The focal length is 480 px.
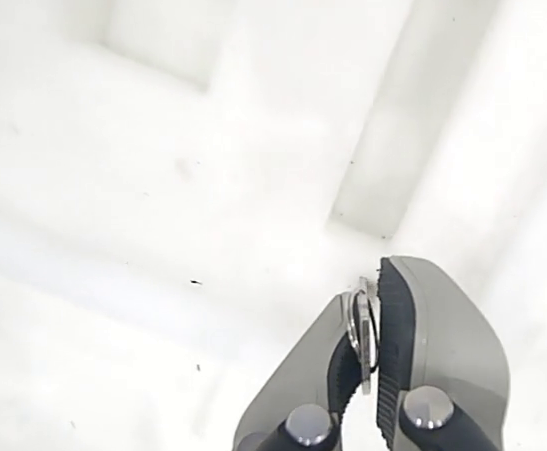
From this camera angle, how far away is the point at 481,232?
6.60 inches

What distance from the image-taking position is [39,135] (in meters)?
0.195

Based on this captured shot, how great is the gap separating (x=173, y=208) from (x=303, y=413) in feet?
0.391

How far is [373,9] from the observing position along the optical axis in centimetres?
15.1

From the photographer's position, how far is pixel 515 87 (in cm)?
14.7

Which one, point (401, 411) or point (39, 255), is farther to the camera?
point (39, 255)

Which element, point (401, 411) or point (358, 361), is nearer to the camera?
point (401, 411)

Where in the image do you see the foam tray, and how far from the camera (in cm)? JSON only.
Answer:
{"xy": [10, 114], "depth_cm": 19.6}

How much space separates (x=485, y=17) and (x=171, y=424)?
221mm

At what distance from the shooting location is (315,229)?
17.4cm

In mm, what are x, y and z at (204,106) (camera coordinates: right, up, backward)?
(-23, 39, -174)

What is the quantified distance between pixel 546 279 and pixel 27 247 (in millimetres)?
222

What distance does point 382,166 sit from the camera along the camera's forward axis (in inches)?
6.36

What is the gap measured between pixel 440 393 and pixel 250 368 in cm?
15.1

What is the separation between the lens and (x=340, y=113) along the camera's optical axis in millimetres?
162

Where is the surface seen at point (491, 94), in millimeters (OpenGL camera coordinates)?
(68, 43, -148)

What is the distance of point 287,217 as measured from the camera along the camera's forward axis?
17.6 centimetres
